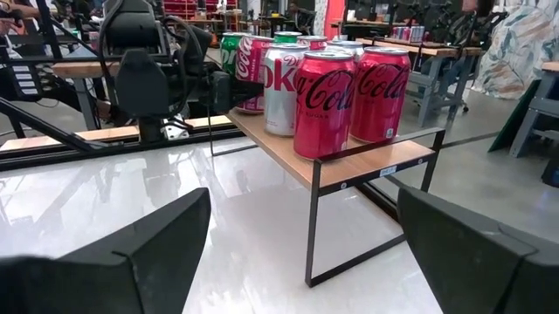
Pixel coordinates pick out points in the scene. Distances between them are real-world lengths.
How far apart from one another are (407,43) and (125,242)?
3878 millimetres

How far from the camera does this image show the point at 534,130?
236.0 cm

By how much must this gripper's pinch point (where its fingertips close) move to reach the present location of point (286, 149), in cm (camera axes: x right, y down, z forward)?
(0.0, -3.0, 26.3)

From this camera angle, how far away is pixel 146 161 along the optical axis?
649mm

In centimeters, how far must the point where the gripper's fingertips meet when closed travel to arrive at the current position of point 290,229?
36.2

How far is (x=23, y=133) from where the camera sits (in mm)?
2246

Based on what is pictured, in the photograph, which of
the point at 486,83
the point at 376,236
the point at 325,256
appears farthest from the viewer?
the point at 486,83

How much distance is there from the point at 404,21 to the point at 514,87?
5.265 feet

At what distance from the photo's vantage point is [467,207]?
185.0 cm

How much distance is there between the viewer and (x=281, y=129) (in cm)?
40.0

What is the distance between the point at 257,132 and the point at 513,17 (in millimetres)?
4272

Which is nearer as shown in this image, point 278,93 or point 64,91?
point 278,93

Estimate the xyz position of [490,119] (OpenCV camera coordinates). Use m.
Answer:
(2.507, -0.455, 3.322)

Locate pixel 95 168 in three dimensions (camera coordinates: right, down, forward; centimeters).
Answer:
(-40.0, 2.3, 61.6)

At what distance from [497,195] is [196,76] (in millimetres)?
2310

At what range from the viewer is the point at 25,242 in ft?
1.381

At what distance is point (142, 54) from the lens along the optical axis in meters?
0.328

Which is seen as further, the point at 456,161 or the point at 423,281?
the point at 456,161

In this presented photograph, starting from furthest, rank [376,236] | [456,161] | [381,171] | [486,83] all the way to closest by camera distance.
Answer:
[486,83] → [456,161] → [376,236] → [381,171]

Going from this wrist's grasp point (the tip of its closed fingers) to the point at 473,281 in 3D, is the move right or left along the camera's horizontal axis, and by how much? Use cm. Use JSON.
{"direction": "right", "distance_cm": 3.9}

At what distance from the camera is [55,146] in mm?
661

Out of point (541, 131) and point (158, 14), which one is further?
point (541, 131)

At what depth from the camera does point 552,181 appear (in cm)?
211.8

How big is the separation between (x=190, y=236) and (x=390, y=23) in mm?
4123

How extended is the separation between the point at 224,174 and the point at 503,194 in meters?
2.218

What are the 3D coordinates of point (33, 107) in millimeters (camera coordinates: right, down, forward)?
(-1978, -409, 2267)

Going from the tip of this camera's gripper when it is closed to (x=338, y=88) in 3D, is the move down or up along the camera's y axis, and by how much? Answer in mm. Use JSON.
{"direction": "up", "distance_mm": 91}
